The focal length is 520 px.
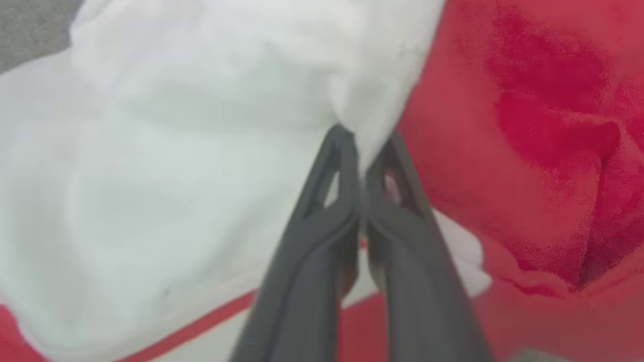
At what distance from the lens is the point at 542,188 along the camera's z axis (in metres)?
0.149

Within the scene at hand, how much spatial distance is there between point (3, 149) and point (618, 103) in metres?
0.187

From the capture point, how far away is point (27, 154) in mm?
142

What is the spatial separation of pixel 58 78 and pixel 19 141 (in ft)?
0.068

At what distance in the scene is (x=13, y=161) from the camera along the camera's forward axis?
0.142 m

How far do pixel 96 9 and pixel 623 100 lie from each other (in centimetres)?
17.4

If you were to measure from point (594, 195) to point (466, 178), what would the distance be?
43 millimetres

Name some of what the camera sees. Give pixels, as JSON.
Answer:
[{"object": "white sleeve", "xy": [179, 125]}]

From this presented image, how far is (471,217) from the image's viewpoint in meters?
0.146

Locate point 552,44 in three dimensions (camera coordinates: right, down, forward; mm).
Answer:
(71, -42, 148)

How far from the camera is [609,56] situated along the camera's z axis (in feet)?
0.502

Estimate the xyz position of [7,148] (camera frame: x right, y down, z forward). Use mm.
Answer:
(-82, -9, 144)

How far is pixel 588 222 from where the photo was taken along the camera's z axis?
152 mm

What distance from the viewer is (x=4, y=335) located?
0.170 m

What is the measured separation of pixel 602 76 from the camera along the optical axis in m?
0.156
